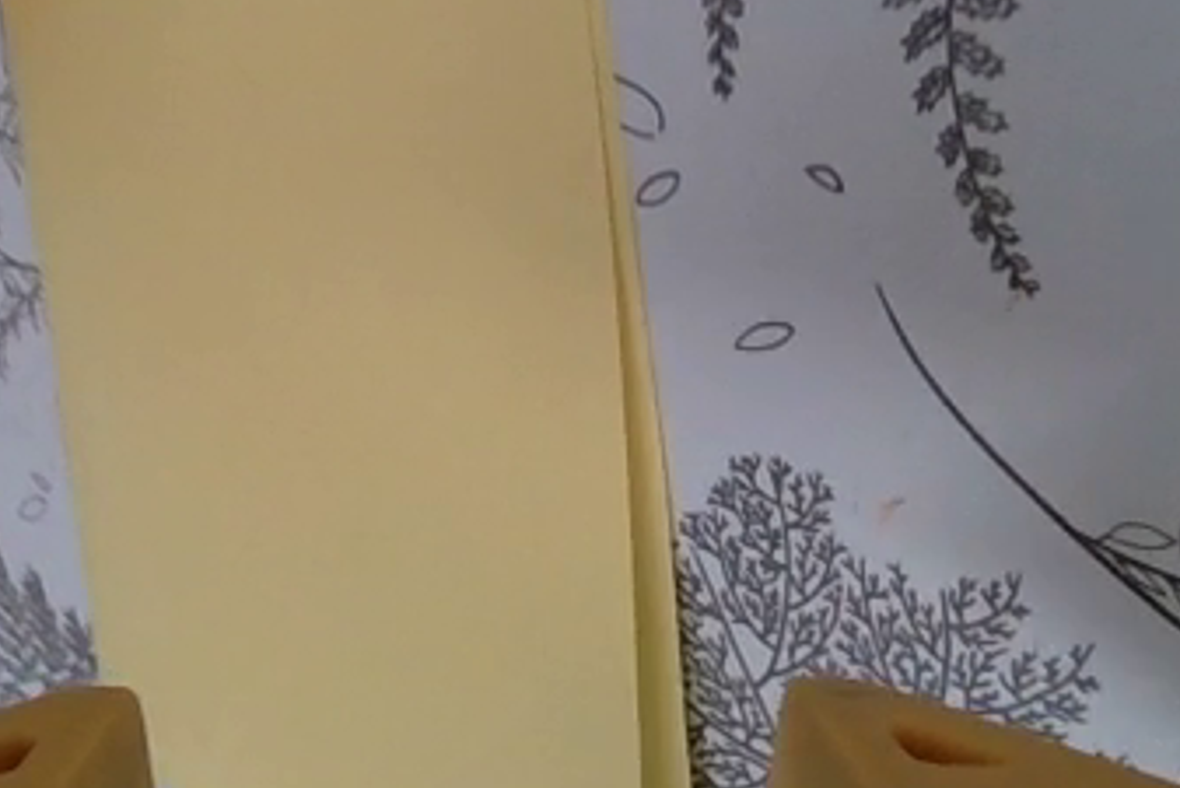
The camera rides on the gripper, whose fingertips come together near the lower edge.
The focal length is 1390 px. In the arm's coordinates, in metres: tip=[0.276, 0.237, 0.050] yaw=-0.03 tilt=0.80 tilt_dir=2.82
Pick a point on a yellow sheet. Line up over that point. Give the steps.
Yellow sheet: pixel (330, 208)
Spot straight below the gripper: (765, 568)
Error right in the image ≈ -0.054 m
Error up in the image ≈ 0.023 m
Image right, in the arm's axes = (cos(yaw), sin(yaw)) = (cos(-0.03), sin(-0.03)) = (1.000, -0.030)
Image up, in the arm's axes = (-sin(yaw), cos(yaw)) = (0.030, 1.000)
Move = error right × image right + error up × image up = -0.054 × (1.000, -0.030) + 0.023 × (0.030, 1.000) = (-0.053, 0.025) m
Goal = tip + move = (0.276, 0.237) + (-0.053, 0.025) = (0.223, 0.262) m
Distance to move = √((-0.053)² + 0.025²) = 0.059 m
Lined up before the move (within 0.02 m)? 0.059 ≥ 0.02, so no
